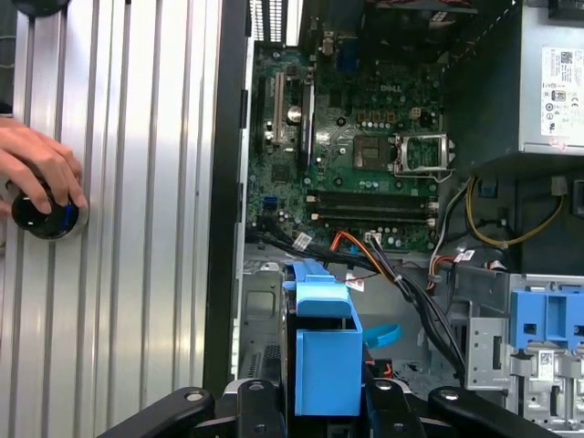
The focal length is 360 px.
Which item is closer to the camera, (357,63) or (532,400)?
(532,400)

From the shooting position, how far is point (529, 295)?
293 millimetres

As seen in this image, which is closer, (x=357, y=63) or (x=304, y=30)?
(x=304, y=30)

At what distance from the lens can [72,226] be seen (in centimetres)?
43.3

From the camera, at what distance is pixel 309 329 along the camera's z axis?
11.6 centimetres

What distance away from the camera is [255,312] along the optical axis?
0.452 metres

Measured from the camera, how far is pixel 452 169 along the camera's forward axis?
0.424 meters

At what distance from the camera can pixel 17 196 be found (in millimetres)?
400

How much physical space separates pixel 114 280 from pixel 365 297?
318 mm

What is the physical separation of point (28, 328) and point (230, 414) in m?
0.463

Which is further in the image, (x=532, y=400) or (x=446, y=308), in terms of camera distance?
(x=446, y=308)

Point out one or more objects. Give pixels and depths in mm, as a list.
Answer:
- round knob [41, 214]: 401 mm

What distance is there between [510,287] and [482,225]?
0.565 feet

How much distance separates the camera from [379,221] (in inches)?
17.15

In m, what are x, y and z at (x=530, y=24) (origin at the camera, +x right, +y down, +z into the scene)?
(0.211, -0.174, 0.313)

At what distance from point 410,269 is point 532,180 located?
0.181 m

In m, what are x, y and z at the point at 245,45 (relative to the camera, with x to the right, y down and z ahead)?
(-0.035, -0.144, 0.291)

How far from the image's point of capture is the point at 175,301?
454 millimetres
